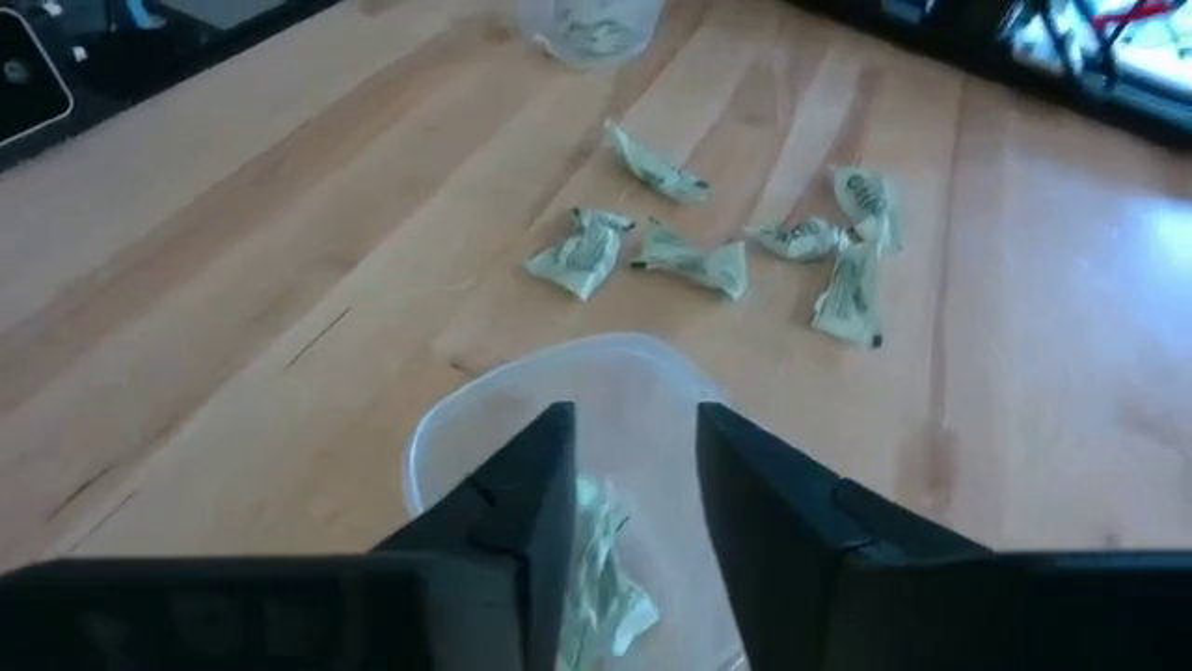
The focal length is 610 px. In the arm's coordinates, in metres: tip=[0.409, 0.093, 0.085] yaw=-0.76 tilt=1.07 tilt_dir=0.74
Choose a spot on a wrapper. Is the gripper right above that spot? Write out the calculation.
Wrapper: pixel (600, 567)
Where the gripper would land: (592, 575)
Offset right in the image ~ 0.002 m
Offset up in the image ~ 0.002 m
Image right, in the arm's axes = (cos(yaw), sin(yaw)) = (cos(-0.76), sin(-0.76)) = (0.725, -0.689)
Image up, in the arm's axes = (-sin(yaw), cos(yaw)) = (0.689, 0.725)
Move = offset right * image right + offset up * image up = 0.002 * (0.725, -0.689) + 0.002 * (0.689, 0.725) = (0.003, 0.000) m
Target = tip + move = (0.409, 0.093) + (0.003, 0.000) = (0.412, 0.093) m
Distance to move = sqrt(0.003**2 + 0.000**2) = 0.003 m
Lined up (within 0.02 m)? 0.003 < 0.02, so yes
